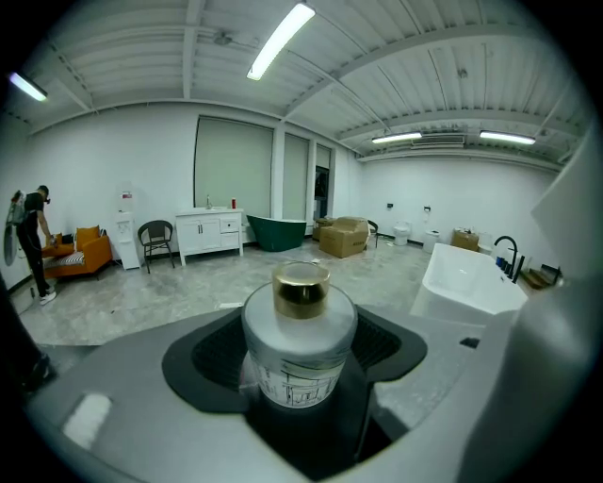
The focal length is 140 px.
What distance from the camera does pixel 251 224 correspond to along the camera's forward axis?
2.513 m

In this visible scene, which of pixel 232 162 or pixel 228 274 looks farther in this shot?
pixel 232 162

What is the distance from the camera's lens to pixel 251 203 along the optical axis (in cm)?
292.6

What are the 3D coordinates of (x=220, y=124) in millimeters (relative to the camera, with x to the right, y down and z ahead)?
(-1581, -2252, 2090)

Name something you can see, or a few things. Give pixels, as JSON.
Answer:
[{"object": "bottle", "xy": [300, 344]}]

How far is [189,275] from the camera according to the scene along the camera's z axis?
5.180 ft

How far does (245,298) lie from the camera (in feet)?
4.336

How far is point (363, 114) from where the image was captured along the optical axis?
2355 mm

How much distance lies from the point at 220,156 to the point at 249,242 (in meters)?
1.850

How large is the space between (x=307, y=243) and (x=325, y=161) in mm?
2577

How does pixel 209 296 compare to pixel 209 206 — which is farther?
pixel 209 206

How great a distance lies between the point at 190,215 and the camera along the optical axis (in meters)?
1.741

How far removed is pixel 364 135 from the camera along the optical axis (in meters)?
2.972

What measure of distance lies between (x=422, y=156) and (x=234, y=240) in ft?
17.699

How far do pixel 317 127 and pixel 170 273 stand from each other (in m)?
4.230

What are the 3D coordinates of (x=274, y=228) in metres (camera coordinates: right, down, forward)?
(-0.474, -0.192, 2.502)

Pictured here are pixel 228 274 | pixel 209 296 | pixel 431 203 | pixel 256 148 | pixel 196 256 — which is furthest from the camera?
pixel 431 203

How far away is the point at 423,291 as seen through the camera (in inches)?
21.70
